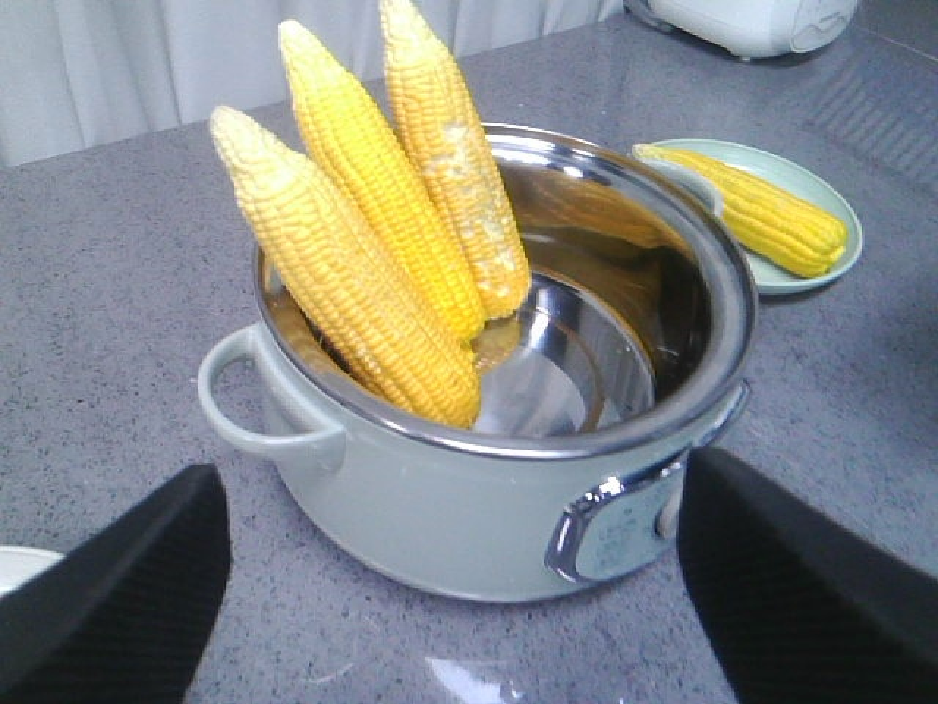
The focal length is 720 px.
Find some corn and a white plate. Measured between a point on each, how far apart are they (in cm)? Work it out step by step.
Corn: pixel (337, 267), depth ≈ 30.9 cm
White plate: pixel (773, 282), depth ≈ 55.5 cm
Gap across the image ≈ 29.3 cm
Depth gap = 55.5 - 30.9 = 24.6 cm
Distance = √(gap across the image² + depth gap²) = √(29.3² + 24.6²) = 38.3 cm
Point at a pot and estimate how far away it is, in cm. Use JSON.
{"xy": [551, 499], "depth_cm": 28.5}
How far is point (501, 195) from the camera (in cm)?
40.5
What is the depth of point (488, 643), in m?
0.353
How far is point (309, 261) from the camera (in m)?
0.306
